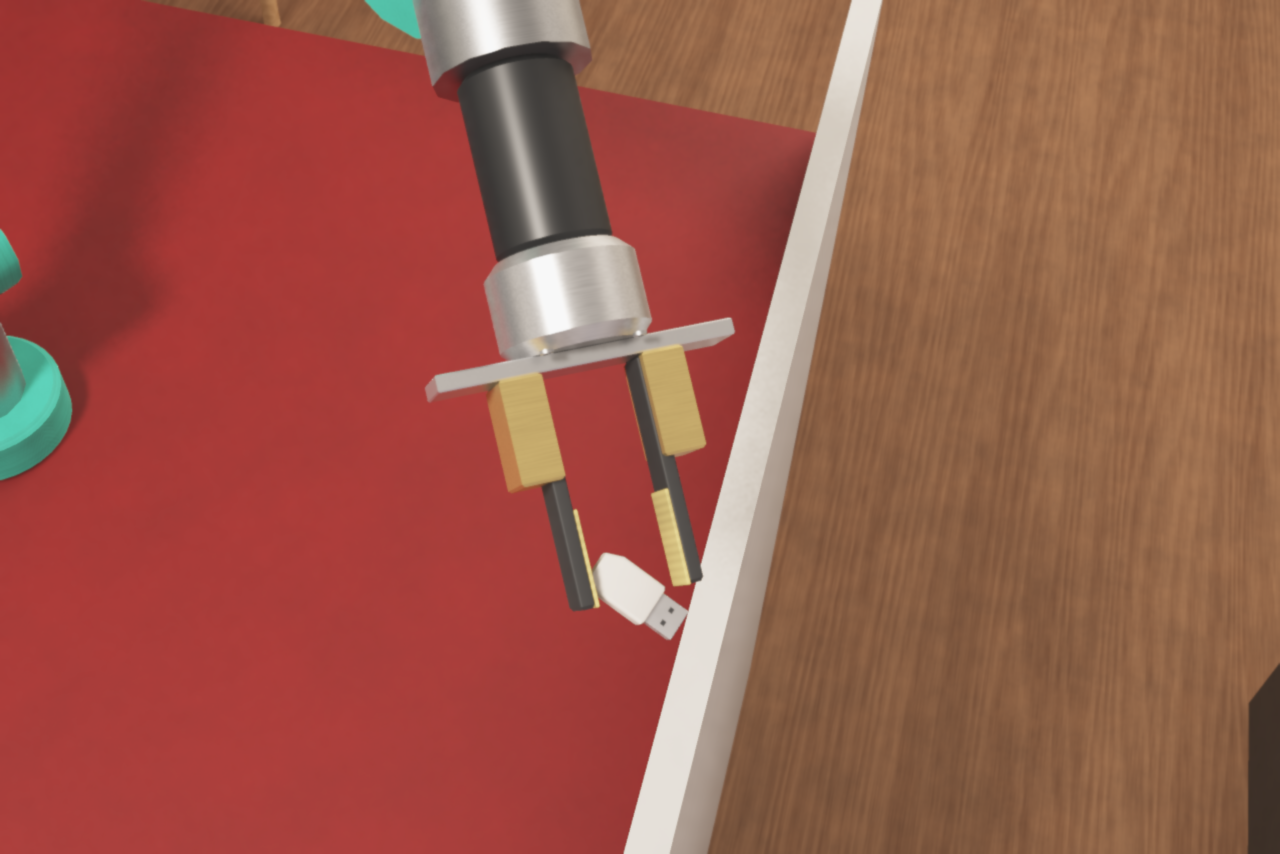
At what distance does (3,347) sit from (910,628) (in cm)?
130.4

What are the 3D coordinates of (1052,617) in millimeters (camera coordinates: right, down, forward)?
(537, 248, 1986)

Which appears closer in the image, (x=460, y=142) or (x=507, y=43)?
(x=507, y=43)

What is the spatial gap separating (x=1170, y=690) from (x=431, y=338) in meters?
1.253

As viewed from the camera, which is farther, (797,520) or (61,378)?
(797,520)

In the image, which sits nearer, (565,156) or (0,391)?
(565,156)

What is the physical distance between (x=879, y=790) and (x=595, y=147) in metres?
0.972

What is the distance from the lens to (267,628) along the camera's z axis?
919mm

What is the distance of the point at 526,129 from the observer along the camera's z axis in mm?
526

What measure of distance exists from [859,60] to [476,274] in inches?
12.14

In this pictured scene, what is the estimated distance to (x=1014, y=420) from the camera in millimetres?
2182

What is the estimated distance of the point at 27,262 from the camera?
3.580 ft

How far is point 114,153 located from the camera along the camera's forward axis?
116.2 centimetres

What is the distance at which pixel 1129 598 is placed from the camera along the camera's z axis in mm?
2008

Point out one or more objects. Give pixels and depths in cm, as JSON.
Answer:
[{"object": "plug", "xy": [636, 595], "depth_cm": 53.1}]

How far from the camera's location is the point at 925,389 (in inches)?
87.05

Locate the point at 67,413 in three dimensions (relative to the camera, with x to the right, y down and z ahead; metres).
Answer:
(-0.374, -0.009, 0.997)

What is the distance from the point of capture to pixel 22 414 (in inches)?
38.01
